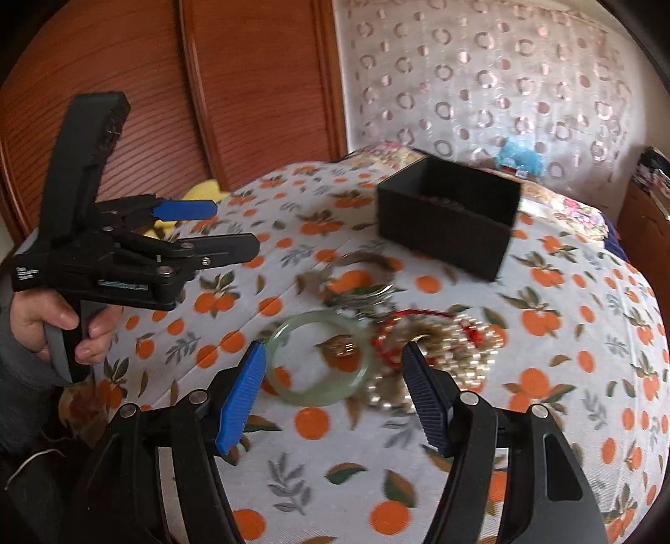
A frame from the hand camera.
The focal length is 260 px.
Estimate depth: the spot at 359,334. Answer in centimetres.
Approx. 17.7 cm.
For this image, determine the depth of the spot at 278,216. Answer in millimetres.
Approx. 315 mm.
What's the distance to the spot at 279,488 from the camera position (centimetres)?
Approx. 10.6 cm.
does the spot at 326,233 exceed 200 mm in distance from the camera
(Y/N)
Y.
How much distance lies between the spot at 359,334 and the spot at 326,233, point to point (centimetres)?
Approx. 13.4 cm.
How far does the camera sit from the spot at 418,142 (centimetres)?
Approx. 181.0 cm.
